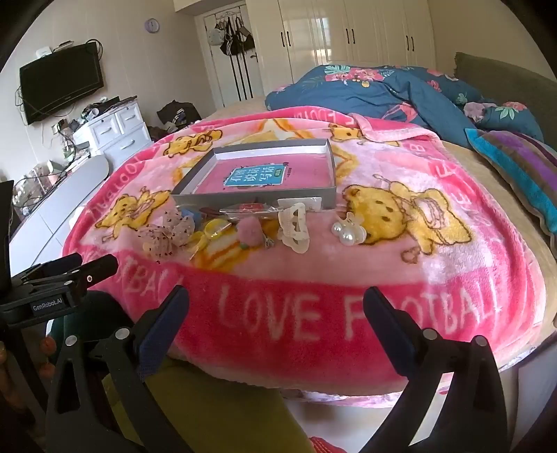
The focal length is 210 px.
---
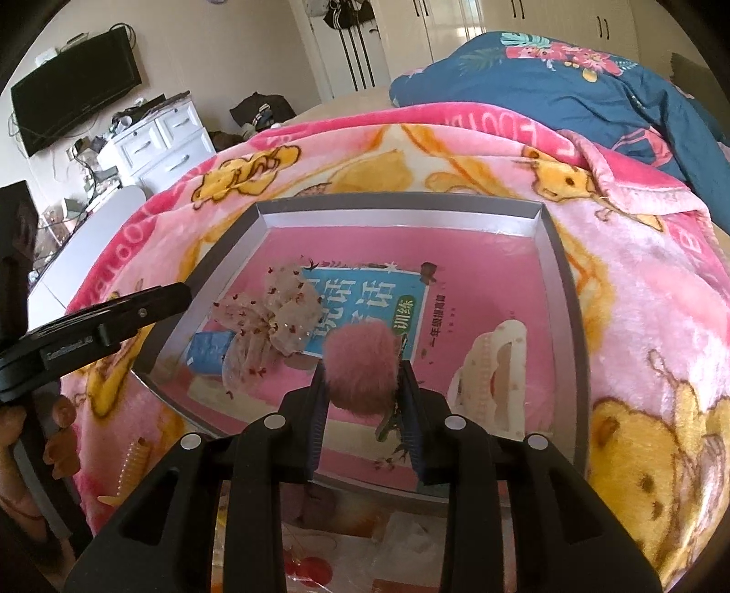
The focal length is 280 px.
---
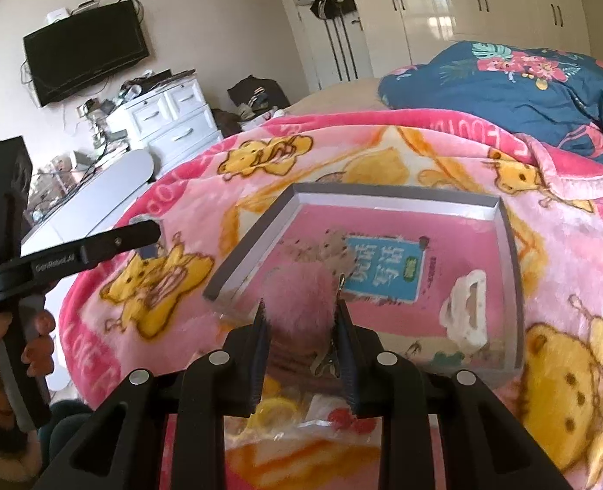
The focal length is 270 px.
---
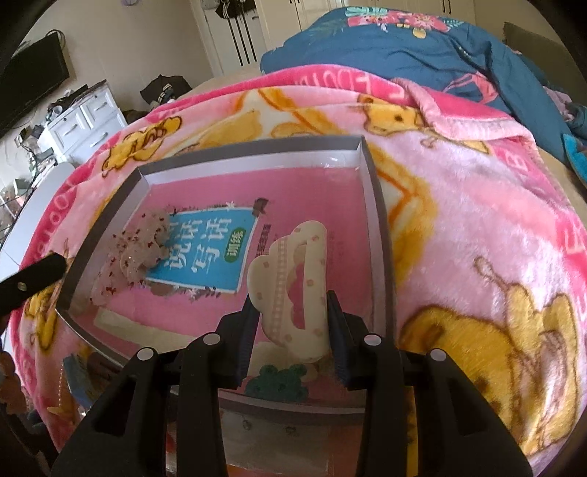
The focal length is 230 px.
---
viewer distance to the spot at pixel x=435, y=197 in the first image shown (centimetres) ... 31.0
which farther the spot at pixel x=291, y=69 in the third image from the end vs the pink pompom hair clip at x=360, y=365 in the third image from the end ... spot at pixel x=291, y=69 in the third image from the end
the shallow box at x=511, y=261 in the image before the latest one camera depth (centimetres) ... 20.9
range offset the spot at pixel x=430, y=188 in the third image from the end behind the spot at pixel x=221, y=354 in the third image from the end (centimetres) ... 13.4
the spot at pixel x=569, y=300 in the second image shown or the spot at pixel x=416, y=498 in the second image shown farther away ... spot at pixel x=569, y=300 in the second image shown
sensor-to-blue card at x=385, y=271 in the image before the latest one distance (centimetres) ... 27.5
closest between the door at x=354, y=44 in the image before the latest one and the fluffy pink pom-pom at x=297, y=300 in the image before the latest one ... fluffy pink pom-pom
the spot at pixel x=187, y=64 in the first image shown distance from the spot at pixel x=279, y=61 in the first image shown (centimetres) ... 131.2
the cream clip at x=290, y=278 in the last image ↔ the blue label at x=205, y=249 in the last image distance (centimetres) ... 9.6
